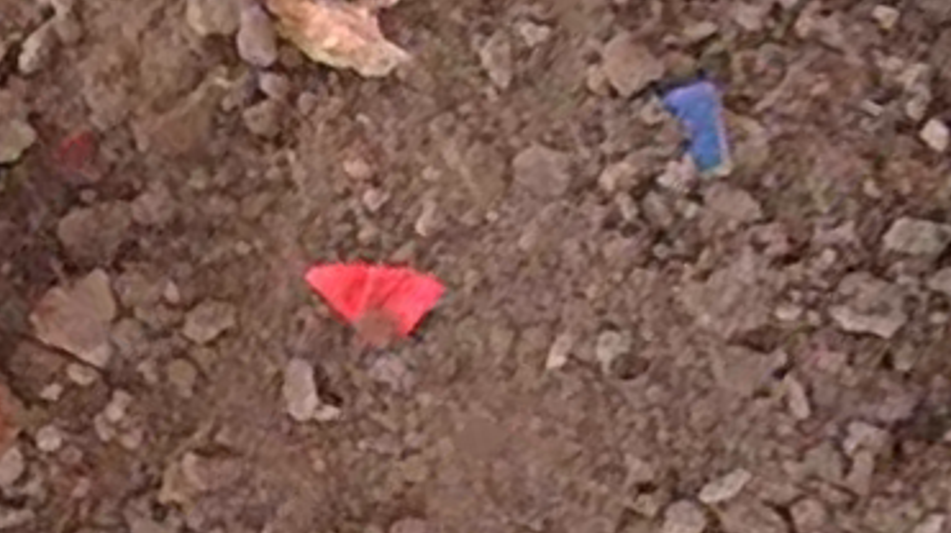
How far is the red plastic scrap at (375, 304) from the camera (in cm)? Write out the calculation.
Edges: (304, 280), (445, 294)
True size ≈ 4.8 cm
Apparent size = √((445 - 304)² + (294 - 280)²) = 142 px
Focal length ≈ 1440 px
Distance = focal length × true size / apparent size = 1440 × 4.8 / 142 = 48.7 cm
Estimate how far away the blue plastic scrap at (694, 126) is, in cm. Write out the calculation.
Edges: (681, 84), (725, 171)
True size ≈ 3.4 cm
Apparent size = √((725 - 681)² + (171 - 84)²) = 97 px
Distance = focal length × true size / apparent size = 1440 × 3.4 / 97 = 50.5 cm
